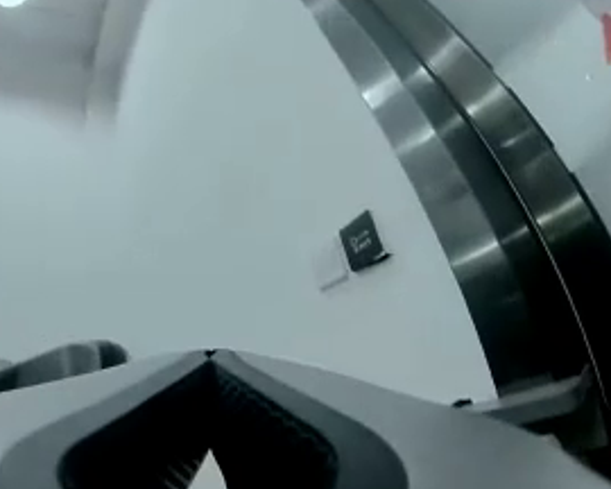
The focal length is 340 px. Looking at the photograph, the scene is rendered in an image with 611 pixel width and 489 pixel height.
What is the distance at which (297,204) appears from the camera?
829 mm

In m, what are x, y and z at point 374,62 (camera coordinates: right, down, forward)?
(0.138, -0.326, 0.579)

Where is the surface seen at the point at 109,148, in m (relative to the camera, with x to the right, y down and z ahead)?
(-2.374, -1.153, 3.590)

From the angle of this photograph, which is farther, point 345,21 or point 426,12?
point 426,12

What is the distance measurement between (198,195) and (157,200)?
2.103 feet

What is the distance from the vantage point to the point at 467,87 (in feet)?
2.193

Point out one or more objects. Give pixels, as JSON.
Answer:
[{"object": "holder", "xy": [526, 397]}]

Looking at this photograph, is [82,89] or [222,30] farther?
[82,89]

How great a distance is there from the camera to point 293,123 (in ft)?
2.799

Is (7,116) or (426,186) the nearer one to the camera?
(426,186)

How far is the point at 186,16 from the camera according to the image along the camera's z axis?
5.571 ft

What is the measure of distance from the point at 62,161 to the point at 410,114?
405.6cm

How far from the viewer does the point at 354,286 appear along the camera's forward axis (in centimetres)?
68.2

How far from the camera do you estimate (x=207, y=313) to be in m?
1.198

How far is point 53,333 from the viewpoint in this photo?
259.8 centimetres

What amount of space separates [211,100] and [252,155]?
0.477m

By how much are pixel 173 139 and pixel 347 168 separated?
1329mm

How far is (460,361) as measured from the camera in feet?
1.675
